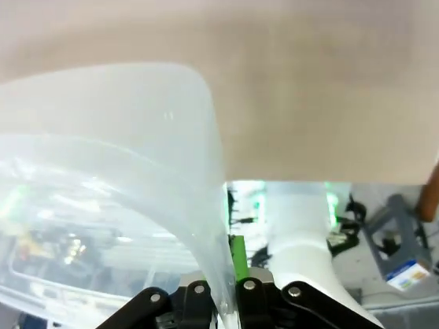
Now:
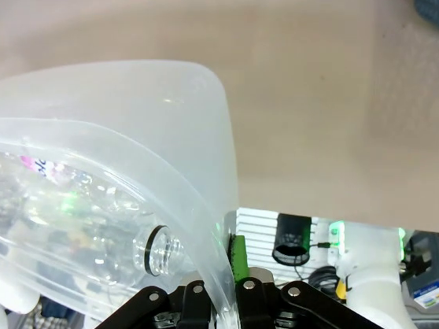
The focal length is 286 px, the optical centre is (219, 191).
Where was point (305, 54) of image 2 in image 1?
[149, 15]
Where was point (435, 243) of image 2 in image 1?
[403, 223]
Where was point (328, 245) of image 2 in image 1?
[251, 220]
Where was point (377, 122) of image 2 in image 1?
[236, 64]
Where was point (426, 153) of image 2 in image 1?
[305, 89]
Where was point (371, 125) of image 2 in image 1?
[231, 68]
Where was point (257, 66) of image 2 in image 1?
[113, 36]
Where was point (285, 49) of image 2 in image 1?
[132, 15]
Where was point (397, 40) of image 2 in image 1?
out of view
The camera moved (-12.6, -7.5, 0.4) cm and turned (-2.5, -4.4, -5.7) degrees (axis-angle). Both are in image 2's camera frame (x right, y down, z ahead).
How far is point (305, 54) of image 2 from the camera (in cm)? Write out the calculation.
Match in image 1: (149, 15)
Lens distortion: too large to triangulate
Depth ~ 26.4 cm
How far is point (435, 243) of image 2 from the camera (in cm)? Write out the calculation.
Match in image 1: (403, 223)
Lens distortion: too large to triangulate
Depth ~ 132.5 cm
